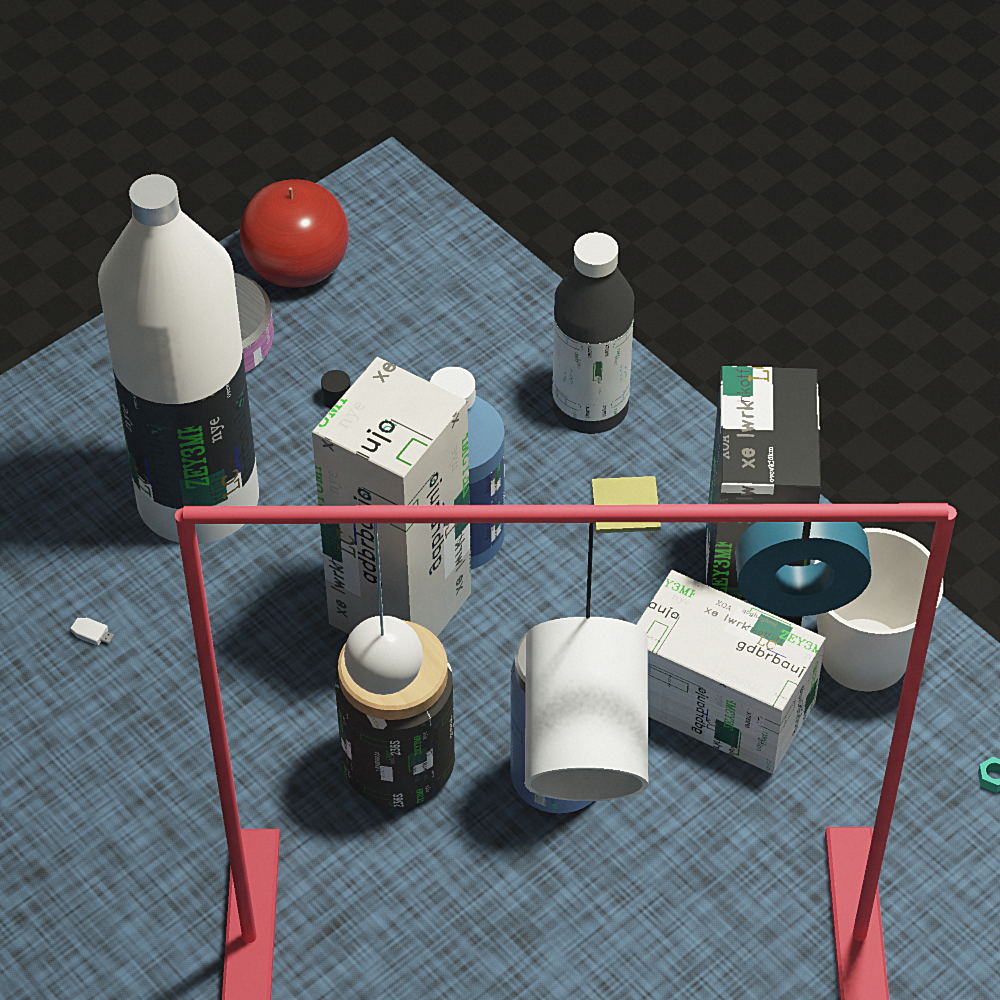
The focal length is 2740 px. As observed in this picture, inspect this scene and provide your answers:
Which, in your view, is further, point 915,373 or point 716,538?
point 915,373

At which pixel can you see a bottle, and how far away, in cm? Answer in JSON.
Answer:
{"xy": [178, 364], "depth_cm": 178.8}

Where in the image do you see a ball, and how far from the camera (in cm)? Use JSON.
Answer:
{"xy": [383, 655], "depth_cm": 146.8}

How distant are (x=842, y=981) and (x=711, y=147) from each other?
1.733 metres

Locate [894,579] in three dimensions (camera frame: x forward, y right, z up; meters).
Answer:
(1.861, 0.268, -0.054)

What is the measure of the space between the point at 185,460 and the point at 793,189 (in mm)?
1529

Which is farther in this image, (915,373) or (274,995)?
(915,373)

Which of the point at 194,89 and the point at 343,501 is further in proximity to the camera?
the point at 194,89

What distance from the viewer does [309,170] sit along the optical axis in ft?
10.721

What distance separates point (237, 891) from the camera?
1683 mm

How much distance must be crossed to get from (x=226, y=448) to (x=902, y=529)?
1.231m

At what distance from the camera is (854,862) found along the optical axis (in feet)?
5.800

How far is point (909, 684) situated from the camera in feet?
4.935

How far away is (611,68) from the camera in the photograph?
3.373 m

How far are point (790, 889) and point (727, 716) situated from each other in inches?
4.71

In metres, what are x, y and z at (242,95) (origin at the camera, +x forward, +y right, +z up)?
(3.346, -0.314, 0.494)

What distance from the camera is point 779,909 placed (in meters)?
1.761

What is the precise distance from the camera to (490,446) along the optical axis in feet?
6.041

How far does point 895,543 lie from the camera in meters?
1.840
